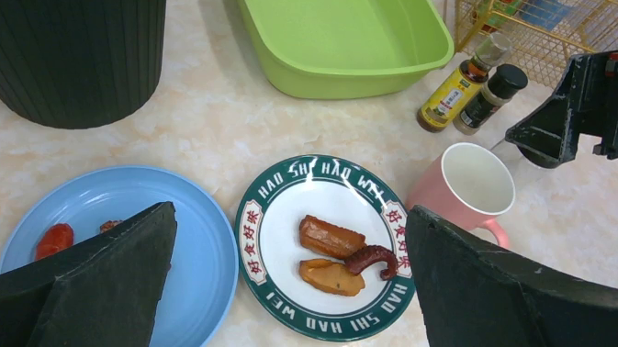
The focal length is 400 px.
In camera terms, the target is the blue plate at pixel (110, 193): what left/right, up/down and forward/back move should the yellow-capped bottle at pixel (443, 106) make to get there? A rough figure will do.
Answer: 38 centimetres left, 10 centimetres down, 12 centimetres back
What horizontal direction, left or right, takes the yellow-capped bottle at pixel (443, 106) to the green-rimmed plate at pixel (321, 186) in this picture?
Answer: Left
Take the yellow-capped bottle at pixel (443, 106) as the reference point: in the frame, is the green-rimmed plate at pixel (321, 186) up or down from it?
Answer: Down
